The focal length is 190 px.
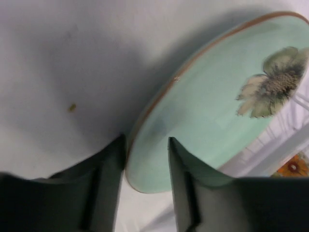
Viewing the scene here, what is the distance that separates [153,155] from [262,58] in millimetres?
118

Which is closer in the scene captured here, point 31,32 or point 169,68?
point 31,32

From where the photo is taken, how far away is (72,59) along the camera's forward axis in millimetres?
88

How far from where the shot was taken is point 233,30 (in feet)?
0.380

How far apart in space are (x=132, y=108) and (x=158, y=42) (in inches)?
1.84

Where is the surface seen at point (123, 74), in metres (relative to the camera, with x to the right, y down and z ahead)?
(-0.017, -0.025, 0.108)

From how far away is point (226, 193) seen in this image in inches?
1.41

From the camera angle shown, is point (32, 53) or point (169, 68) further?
point (169, 68)

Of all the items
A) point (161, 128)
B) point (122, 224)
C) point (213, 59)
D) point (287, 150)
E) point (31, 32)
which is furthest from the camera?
point (122, 224)

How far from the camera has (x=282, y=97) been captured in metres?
0.194

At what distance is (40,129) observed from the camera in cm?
10.5

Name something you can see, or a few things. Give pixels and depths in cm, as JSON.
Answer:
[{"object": "painted grey-and-cream flower", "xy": [273, 84], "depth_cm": 17.3}]

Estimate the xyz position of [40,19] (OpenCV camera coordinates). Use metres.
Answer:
(-0.044, -0.038, 0.072)

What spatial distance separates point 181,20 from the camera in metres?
0.103

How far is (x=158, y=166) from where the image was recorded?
0.188 m

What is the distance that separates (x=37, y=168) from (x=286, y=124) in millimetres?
409

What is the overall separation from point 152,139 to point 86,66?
3.15 inches

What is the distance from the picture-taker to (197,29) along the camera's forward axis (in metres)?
0.112
